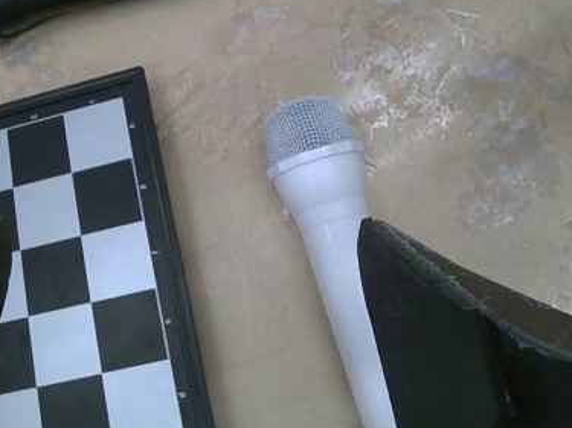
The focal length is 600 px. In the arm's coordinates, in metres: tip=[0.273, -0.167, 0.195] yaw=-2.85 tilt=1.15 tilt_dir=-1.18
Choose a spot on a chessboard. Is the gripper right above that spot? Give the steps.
Chessboard: at (92, 405)
Going straight down, the gripper lands at: (265, 276)
Gap right in the picture ≈ -0.085 m
Gap up in the picture ≈ -0.063 m
Picture right, in the arm's axes = (cos(yaw), sin(yaw)) = (cos(-2.85), sin(-2.85)) = (-0.958, -0.287)
Picture up, in the arm's axes = (-sin(yaw), cos(yaw)) = (0.287, -0.958)
Move = gap right * picture right + gap up * picture up = -0.085 * (-0.958, -0.287) + (-0.063) * (0.287, -0.958) = (0.063, 0.085) m
New position = tip + move = (0.273, -0.167) + (0.063, 0.085) = (0.336, -0.082) m
Distance to move = sqrt(0.063^2 + 0.085^2) = 0.106 m
Lined up (within 0.02 m)? 0.106 >= 0.02, so no
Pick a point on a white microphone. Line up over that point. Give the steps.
White microphone: at (316, 157)
Going straight down, the gripper lands at: (265, 276)
Gap right in the picture ≈ 0.031 m
Gap up in the picture ≈ 0.051 m
Picture right, in the arm's axes = (cos(yaw), sin(yaw)) = (cos(-2.85), sin(-2.85)) = (-0.958, -0.287)
Picture up, in the arm's axes = (-sin(yaw), cos(yaw)) = (0.287, -0.958)
Move = gap right * picture right + gap up * picture up = 0.031 * (-0.958, -0.287) + 0.051 * (0.287, -0.958) = (-0.015, -0.058) m
New position = tip + move = (0.273, -0.167) + (-0.015, -0.058) = (0.258, -0.225) m
Distance to move = sqrt((-0.015)^2 + (-0.058)^2) = 0.060 m
Lined up to begin with (within 0.02 m)? 0.060 >= 0.02, so no
